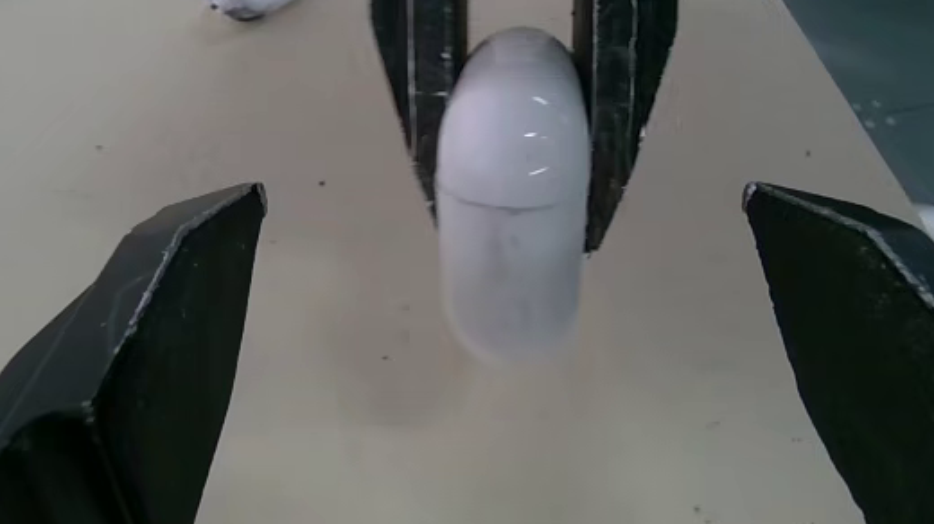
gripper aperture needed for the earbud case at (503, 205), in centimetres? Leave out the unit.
2.1
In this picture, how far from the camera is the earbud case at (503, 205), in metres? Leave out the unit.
0.090
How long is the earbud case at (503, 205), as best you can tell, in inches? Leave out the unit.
1.8
